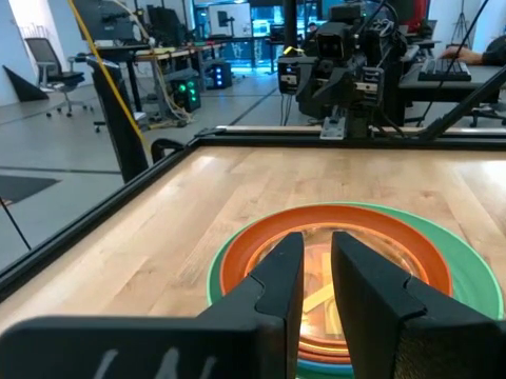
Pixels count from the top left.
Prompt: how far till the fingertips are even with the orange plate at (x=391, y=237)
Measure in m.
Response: Something like 0.216 metres.

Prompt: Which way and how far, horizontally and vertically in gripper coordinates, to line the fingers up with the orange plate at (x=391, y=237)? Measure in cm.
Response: Move the gripper 9.7 centimetres to the right and 10.6 centimetres down.

